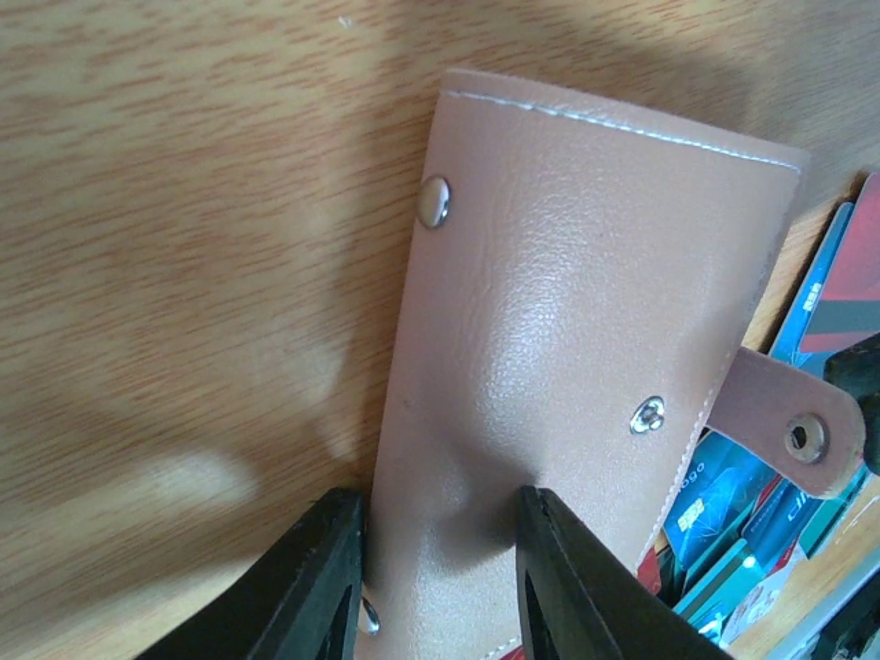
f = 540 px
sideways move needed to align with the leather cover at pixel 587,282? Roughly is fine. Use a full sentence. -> I need to move sideways to line up with the leather cover at pixel 587,282, and the move is 2 centimetres to the right.
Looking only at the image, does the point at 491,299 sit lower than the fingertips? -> No.
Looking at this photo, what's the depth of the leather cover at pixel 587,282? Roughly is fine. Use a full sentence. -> The leather cover at pixel 587,282 lies at roughly 8 centimetres from the camera.
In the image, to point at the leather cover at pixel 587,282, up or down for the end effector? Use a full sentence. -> For the fingers to point right at the leather cover at pixel 587,282, the wrist-cam view says move up.
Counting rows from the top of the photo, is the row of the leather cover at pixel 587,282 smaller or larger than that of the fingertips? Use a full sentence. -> The row number is smaller for the leather cover at pixel 587,282.
